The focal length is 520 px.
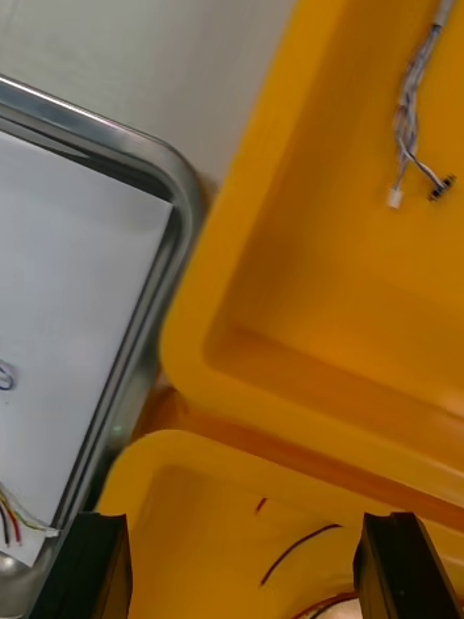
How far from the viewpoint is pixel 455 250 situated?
0.250 m

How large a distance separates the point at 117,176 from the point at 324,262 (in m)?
0.108

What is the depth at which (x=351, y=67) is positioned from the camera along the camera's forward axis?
0.235 m

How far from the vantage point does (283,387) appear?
0.712 feet

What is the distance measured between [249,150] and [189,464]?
123 mm

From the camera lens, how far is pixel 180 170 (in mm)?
220

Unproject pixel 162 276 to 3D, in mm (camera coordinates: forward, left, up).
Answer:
(248, 33, 16)

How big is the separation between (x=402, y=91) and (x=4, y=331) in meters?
0.229

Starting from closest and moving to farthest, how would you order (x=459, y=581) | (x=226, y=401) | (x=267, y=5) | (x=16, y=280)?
(x=226, y=401) → (x=267, y=5) → (x=16, y=280) → (x=459, y=581)

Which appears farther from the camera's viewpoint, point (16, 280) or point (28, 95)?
point (16, 280)

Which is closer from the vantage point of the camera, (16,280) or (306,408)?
(306,408)

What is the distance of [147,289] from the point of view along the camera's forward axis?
0.258m

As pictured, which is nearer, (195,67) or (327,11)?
(327,11)

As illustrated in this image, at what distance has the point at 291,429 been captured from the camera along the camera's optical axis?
20.5 cm

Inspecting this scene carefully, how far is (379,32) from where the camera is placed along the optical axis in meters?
0.231

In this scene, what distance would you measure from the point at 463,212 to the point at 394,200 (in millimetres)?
36

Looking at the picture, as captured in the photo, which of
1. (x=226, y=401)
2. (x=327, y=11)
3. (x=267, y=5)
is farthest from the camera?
(x=267, y=5)

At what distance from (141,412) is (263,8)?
0.198 meters

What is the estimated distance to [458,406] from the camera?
26.5 centimetres

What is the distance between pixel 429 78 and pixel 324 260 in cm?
9.9

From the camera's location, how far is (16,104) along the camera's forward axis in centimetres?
21.7

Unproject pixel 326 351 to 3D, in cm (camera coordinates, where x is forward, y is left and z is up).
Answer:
(26.3, -4.8, -2.1)

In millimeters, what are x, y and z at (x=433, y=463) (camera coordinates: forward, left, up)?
(206, -79, -60)
